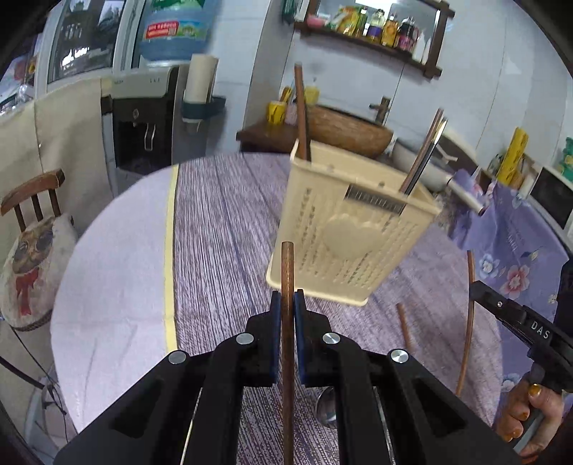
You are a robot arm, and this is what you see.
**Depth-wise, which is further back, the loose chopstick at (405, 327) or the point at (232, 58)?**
The point at (232, 58).

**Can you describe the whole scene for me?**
A black robotic gripper reaches over a table covered with a striped grey cloth, where a cream holder with thin brown sticks stands. Around it is a cluttered room with a purple floral cloth on the right and a shelf of bottles and jars on the wall.

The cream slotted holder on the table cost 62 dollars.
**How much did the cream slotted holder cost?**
62 dollars

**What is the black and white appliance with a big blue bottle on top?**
It is a water dispenser.

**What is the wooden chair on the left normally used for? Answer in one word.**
Sitting

